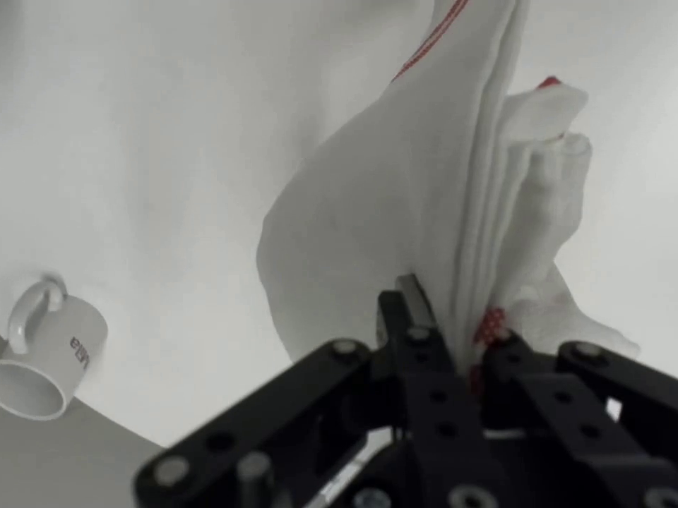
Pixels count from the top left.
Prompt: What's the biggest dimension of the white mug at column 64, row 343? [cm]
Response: 13.0 cm

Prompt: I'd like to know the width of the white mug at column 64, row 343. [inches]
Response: 3.3 in

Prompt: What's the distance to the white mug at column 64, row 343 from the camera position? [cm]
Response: 52.3 cm

